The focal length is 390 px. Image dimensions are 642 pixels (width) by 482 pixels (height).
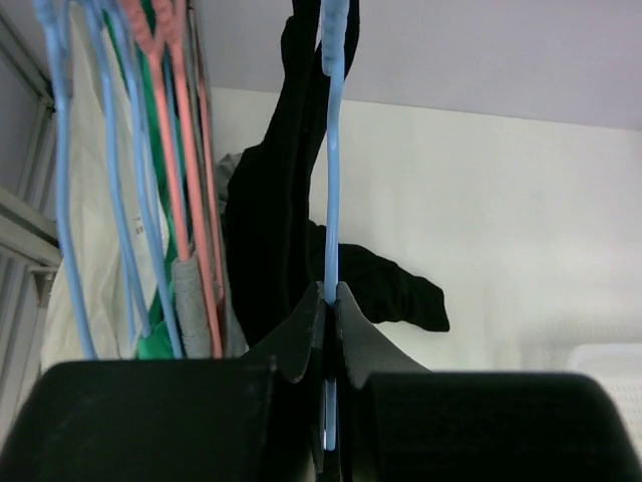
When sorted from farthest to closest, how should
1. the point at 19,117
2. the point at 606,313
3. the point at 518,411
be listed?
the point at 606,313 > the point at 19,117 > the point at 518,411

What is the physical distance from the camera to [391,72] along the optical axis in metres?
0.609

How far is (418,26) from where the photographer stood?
52.5 cm

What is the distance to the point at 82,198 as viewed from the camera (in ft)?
1.191

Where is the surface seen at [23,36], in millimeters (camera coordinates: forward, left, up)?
(526, 410, 277)

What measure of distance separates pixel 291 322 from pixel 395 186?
55.3 cm

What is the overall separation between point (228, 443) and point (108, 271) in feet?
1.244

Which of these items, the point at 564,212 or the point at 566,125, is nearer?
the point at 564,212

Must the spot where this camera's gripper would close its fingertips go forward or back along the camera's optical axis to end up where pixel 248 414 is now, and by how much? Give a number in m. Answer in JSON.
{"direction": "back", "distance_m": 0.116}

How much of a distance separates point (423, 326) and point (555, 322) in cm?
22.7

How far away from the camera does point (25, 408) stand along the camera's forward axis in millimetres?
32

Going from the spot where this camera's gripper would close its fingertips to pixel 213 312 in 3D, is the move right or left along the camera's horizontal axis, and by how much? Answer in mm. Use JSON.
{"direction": "left", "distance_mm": 54}

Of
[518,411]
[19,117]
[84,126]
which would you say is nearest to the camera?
[518,411]

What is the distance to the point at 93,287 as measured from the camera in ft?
1.251

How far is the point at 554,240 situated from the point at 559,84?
0.838 ft

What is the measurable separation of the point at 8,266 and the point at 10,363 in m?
0.121

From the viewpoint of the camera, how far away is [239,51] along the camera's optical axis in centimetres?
56.3

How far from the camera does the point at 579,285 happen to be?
632 mm

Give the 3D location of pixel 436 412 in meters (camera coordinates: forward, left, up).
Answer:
(0.031, -0.009, -0.014)

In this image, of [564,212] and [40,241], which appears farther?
[564,212]

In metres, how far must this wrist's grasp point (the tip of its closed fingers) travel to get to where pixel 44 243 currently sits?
0.376

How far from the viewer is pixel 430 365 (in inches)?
21.67

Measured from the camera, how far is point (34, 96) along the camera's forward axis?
58.0 cm

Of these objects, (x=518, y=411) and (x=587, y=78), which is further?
(x=587, y=78)

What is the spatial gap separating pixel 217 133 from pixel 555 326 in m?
0.604

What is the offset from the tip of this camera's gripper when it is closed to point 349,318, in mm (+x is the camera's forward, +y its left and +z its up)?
(-45, -5, -1)

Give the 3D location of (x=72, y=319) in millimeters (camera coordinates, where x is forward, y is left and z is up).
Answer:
(424, 277, -85)
